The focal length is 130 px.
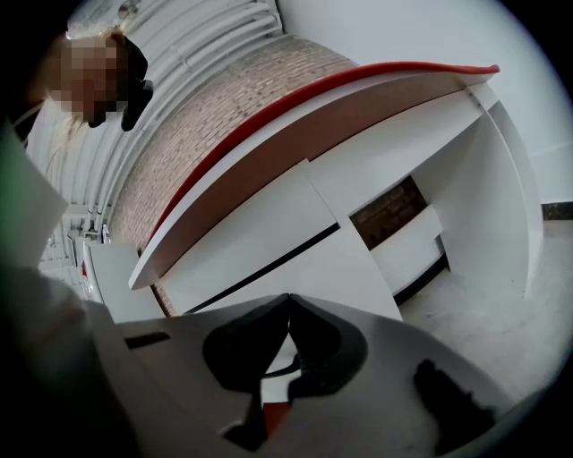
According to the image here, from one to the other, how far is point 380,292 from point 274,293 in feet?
0.398

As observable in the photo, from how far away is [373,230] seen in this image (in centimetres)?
64.5

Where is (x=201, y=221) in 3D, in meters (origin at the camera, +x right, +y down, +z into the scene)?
(-0.095, -0.007, 0.131)

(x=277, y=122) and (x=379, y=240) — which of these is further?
(x=379, y=240)

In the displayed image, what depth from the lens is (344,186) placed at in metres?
0.146

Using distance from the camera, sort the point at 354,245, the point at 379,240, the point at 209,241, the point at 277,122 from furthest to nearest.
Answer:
the point at 379,240 > the point at 209,241 > the point at 354,245 > the point at 277,122

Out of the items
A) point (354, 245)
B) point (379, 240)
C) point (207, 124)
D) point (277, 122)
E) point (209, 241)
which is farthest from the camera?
point (207, 124)

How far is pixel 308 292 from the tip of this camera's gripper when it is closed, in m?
0.048

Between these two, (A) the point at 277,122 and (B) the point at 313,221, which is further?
(B) the point at 313,221

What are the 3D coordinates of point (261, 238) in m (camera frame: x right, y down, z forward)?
(-0.031, 0.012, 0.149)

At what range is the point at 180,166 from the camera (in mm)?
864

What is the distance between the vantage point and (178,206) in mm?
99

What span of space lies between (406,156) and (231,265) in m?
0.264

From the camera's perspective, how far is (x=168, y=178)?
2.921 ft

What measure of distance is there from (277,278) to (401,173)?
7.81 inches

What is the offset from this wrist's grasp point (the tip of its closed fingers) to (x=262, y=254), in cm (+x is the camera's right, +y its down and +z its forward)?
(-2.4, -2.2, 4.3)

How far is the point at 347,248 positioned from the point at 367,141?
135 millimetres

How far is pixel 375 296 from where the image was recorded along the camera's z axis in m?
0.127

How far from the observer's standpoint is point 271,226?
0.147m

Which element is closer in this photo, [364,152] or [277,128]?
[277,128]

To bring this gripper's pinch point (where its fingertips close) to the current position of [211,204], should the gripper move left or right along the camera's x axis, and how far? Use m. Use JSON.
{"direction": "left", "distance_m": 0.067}

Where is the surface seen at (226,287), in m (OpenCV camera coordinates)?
(-0.083, 0.079, 0.160)

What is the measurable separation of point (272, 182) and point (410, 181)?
861 mm

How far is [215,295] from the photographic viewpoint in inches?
6.48

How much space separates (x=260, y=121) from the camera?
0.080m

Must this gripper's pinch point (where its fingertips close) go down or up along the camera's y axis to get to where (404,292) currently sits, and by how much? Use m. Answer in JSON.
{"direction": "down", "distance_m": 0.307}

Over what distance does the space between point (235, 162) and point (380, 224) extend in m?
0.756
